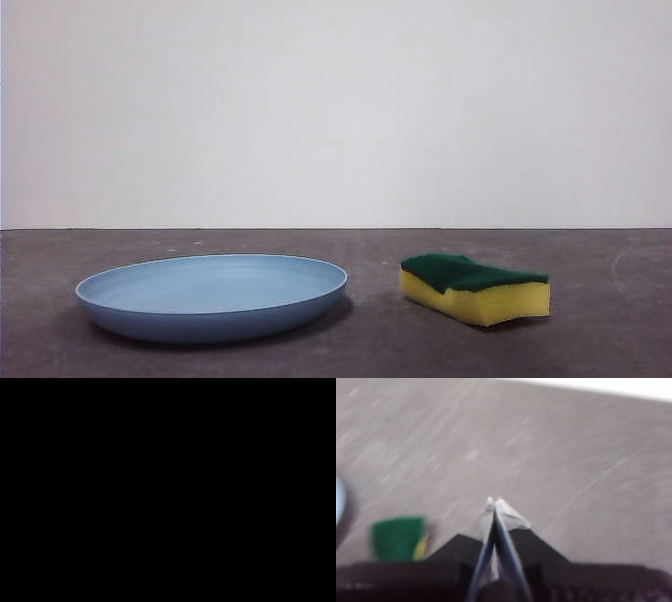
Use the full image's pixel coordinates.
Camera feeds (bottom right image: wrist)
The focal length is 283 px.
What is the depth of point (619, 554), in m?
0.39
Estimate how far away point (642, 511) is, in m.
0.45
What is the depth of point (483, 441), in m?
0.57
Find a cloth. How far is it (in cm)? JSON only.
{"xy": [400, 538], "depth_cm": 35.0}
